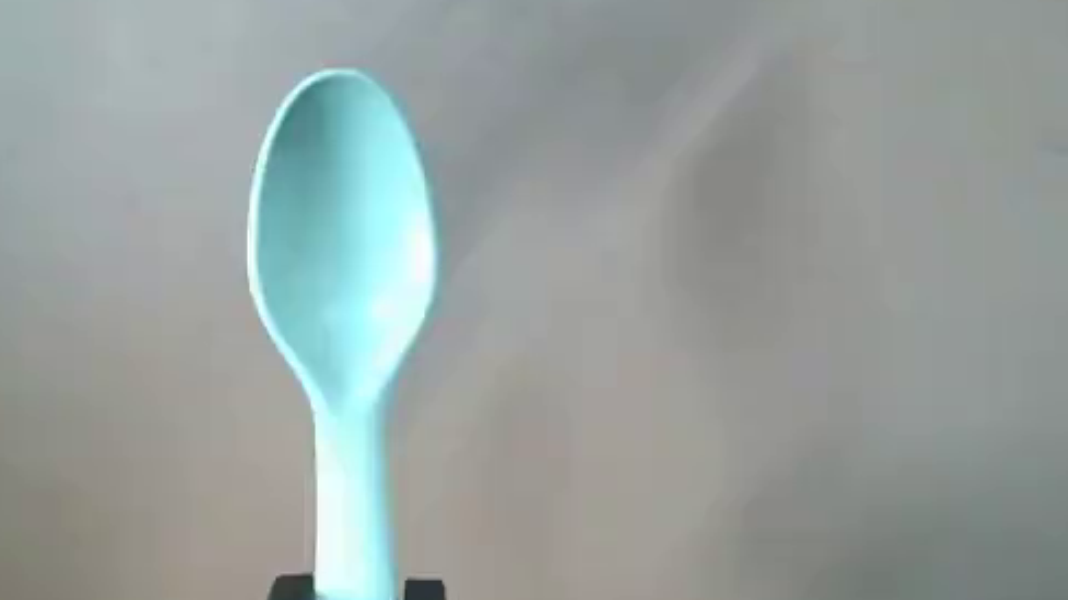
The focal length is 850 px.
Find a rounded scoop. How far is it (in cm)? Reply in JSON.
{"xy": [342, 235], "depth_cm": 15.1}
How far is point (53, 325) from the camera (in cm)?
31.3
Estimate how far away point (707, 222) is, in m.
0.184
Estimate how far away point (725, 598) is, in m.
0.210
